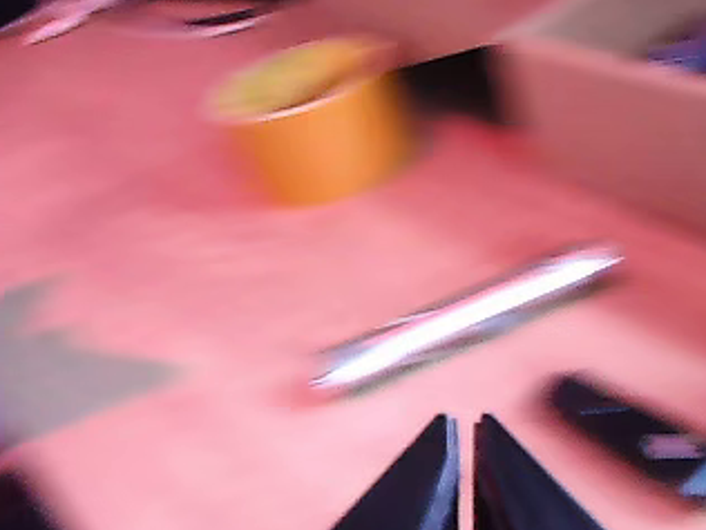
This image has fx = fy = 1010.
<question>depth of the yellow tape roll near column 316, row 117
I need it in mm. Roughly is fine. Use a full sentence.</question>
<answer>The picture puts the yellow tape roll near column 316, row 117 at a depth of 455 mm.</answer>
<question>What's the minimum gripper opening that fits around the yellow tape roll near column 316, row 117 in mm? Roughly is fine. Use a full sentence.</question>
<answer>Side to side, the width of the yellow tape roll near column 316, row 117 is about 83 mm.</answer>
